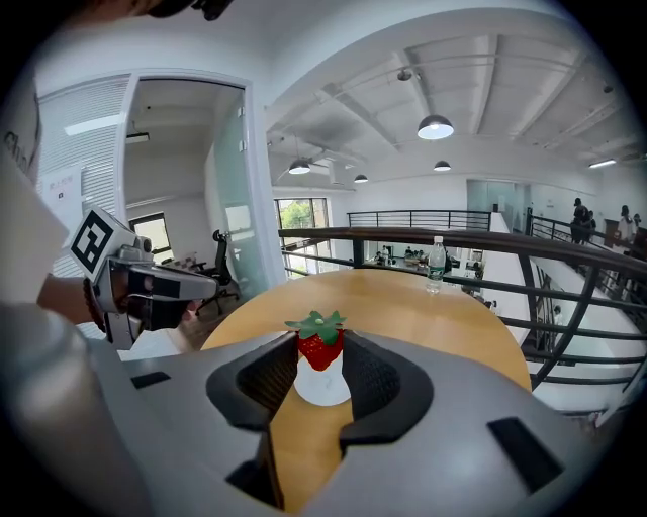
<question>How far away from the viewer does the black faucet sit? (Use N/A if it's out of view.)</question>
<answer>N/A</answer>
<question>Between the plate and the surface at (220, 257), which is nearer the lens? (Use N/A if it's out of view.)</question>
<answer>the plate</answer>
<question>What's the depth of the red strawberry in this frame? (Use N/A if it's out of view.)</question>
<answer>0.1 m</answer>
